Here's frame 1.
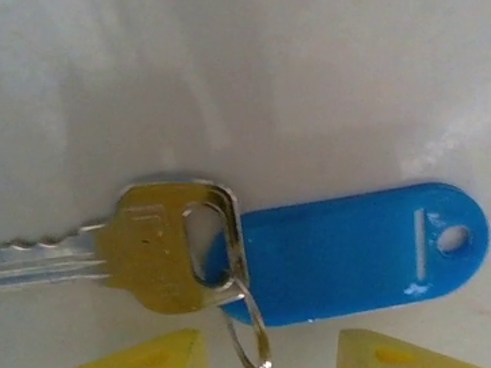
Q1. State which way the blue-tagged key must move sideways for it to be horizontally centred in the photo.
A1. left

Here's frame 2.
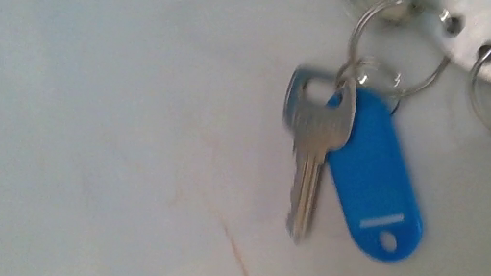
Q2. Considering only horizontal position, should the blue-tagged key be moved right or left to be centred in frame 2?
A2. left

